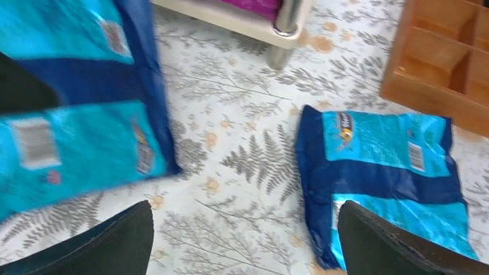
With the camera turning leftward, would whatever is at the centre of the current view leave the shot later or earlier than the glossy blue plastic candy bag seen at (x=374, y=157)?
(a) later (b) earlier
a
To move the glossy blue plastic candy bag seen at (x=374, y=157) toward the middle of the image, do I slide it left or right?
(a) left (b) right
a
